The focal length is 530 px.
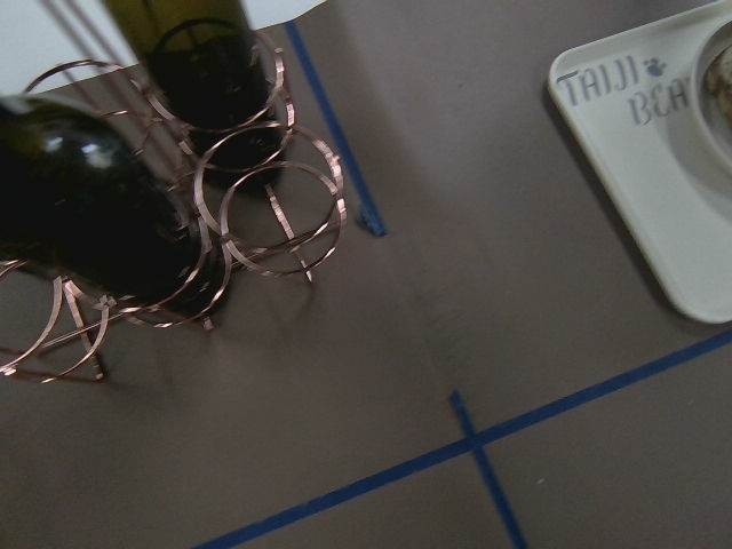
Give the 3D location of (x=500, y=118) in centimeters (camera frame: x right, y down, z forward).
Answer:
(11.7, -14.0, 46.6)

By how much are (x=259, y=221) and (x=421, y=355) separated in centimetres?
16.9

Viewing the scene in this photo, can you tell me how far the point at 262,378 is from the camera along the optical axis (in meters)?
0.404

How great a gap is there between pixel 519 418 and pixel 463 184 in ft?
0.634

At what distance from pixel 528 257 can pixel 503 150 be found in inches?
3.84

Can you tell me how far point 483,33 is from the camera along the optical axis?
1.602ft

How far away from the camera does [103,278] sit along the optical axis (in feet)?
0.872

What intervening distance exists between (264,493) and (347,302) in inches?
6.00

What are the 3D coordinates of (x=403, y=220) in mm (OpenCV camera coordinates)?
(30, -47, 439)

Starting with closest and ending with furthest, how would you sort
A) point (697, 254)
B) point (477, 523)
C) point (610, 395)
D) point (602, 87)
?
point (477, 523) → point (610, 395) → point (697, 254) → point (602, 87)

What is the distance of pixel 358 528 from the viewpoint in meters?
0.380

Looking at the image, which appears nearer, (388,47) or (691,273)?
(691,273)

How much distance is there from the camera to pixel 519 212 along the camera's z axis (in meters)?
0.444

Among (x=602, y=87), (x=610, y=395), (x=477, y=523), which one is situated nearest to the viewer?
(x=477, y=523)

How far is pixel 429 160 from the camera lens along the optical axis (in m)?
0.453

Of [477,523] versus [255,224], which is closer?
[477,523]

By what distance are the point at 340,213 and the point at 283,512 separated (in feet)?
0.756

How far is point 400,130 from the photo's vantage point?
45.9 cm

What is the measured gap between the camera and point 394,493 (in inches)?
15.22

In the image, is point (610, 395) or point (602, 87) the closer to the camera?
point (610, 395)

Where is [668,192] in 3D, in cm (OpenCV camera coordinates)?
(25.8, -7.3, 45.4)

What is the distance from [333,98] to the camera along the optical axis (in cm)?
46.5

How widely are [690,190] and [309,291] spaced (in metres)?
0.336
